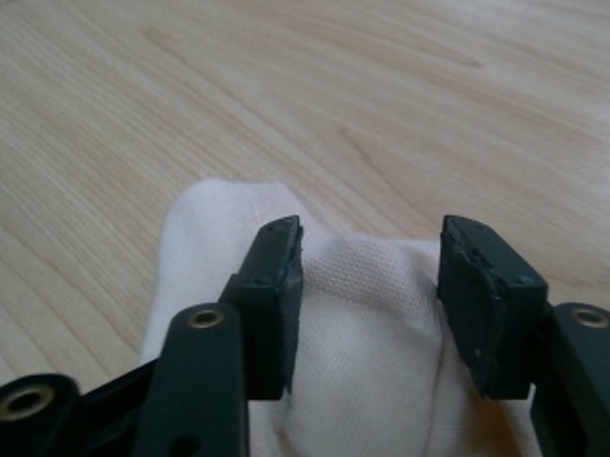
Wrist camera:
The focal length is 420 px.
1. What distance separates the spot at column 199, row 54 from the spot at column 254, row 288?
[A] 151 mm
[B] 264 mm
[A] 151 mm
2. Note to self: check how much farther the spot at column 502, row 65 is from the camera than the spot at column 128, row 343.
[A] 16 mm
[B] 7 mm
[C] 3 mm
[D] 33 mm
[D] 33 mm
3. If you measured straight from the spot at column 128, row 343 to the spot at column 527, row 92 with a ruler, what would you get?
[A] 243 mm
[B] 159 mm
[B] 159 mm
